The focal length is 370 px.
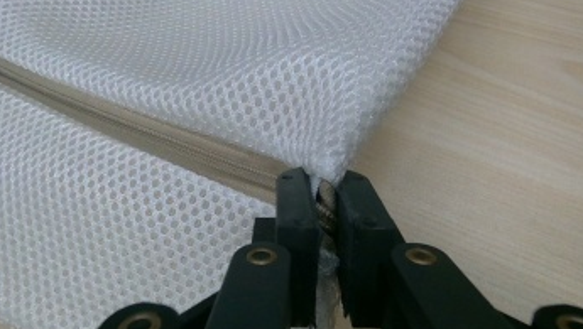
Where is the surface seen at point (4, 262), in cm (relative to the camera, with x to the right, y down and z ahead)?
(-11.3, 3.9, 14.0)

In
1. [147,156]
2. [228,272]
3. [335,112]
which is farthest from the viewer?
[147,156]

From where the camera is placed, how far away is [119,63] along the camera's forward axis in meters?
0.165

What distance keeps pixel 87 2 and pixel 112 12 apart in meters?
0.013

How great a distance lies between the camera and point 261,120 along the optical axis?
0.390ft

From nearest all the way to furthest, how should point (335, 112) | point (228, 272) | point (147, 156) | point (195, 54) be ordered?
point (228, 272) < point (335, 112) < point (147, 156) < point (195, 54)

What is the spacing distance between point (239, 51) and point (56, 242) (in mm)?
107

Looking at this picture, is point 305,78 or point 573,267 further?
point 573,267

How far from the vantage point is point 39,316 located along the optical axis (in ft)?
0.414

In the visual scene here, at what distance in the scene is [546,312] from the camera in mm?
59

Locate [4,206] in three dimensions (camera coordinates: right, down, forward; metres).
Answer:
(-0.118, 0.017, 0.148)

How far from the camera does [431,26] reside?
5.45 inches

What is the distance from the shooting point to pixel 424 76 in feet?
0.615

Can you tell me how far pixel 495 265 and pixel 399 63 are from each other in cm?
9.2

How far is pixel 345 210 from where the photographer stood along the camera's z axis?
0.085m

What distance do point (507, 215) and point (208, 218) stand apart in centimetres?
12.4

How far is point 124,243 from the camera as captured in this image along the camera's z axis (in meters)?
0.125

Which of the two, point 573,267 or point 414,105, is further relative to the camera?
point 414,105

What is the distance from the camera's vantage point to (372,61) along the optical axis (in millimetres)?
117

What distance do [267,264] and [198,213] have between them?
0.178 ft

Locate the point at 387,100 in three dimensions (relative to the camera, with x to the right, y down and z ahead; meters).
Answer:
(0.030, -0.020, 0.114)

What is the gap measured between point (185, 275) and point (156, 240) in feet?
0.054

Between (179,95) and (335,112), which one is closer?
(335,112)
